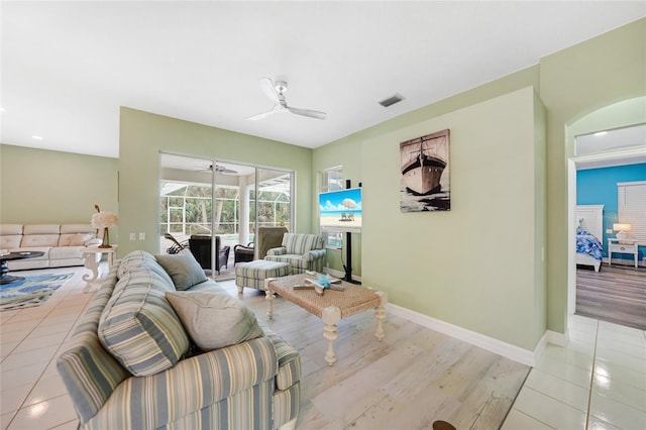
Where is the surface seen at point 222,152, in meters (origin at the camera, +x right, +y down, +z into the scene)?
(-2.06, -1.27, 4.90)

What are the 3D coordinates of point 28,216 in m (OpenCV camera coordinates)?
(-7.55, 0.04, 6.14)

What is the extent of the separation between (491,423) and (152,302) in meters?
2.20

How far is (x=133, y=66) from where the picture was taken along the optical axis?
2.86m

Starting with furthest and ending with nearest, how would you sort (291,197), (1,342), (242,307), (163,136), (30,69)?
(291,197), (163,136), (30,69), (1,342), (242,307)

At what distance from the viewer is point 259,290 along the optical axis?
4.30 metres

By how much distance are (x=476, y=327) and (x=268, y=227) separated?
415 cm

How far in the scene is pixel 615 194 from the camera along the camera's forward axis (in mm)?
6105

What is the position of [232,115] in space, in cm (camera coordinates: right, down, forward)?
(-159, -175, 422)

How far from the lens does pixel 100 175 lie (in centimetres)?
694

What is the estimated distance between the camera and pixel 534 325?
2.19 m

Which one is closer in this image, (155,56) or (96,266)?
(155,56)

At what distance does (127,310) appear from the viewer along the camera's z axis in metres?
1.08

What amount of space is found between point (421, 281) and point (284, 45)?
3.12 m

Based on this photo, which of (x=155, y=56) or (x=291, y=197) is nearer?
(x=155, y=56)

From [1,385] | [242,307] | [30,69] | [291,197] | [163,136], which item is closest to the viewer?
[242,307]

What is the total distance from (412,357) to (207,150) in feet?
15.6

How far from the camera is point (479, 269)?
251 centimetres

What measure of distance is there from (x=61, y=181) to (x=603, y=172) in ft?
47.4

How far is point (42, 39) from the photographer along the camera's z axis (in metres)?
2.45

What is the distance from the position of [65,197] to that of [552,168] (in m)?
10.3

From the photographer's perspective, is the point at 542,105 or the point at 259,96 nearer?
the point at 542,105

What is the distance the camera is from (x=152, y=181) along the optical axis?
164 inches
